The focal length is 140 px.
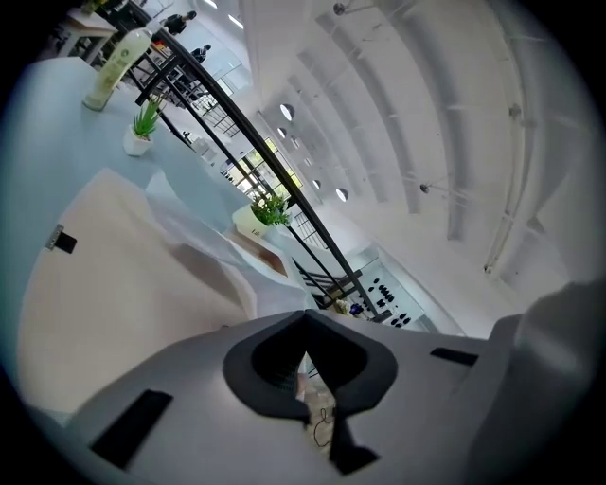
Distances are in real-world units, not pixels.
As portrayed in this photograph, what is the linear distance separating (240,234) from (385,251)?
4096 millimetres

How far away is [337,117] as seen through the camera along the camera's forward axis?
3.46 metres

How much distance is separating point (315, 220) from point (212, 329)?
1037mm

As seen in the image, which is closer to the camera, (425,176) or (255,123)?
(425,176)

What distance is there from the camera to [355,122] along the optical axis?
320.9 cm

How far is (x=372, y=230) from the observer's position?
4316 mm

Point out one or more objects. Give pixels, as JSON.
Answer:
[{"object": "paper", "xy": [204, 249]}]

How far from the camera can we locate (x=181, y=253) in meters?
0.20

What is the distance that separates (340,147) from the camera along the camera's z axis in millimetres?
4425

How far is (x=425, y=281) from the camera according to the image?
2537mm

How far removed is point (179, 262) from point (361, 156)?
5147mm

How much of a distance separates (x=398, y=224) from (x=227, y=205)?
4618mm

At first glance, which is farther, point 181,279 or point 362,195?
point 362,195

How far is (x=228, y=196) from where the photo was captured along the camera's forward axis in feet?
1.72

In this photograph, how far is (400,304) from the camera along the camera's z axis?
393.4cm

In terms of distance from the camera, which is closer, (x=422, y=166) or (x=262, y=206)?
(x=262, y=206)

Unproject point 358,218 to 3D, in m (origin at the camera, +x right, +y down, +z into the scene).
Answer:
(1.984, -0.871, 5.002)

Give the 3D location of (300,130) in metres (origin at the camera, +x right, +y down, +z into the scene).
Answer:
(-0.142, -4.752, 5.168)
